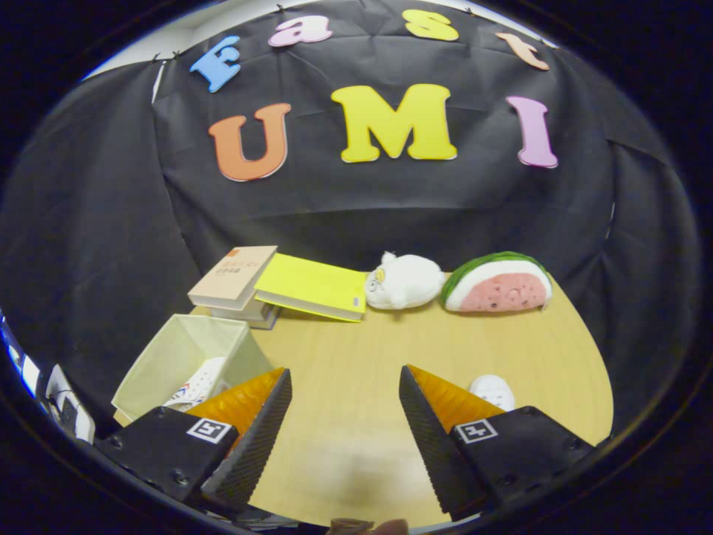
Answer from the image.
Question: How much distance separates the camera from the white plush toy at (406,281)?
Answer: 52.0 cm

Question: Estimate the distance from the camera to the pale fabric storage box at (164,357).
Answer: 31.4 cm

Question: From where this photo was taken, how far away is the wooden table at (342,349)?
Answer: 47.3 cm

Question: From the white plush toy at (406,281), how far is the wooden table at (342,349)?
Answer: 21.8 cm

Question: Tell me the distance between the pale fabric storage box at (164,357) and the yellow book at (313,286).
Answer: 38.6 cm

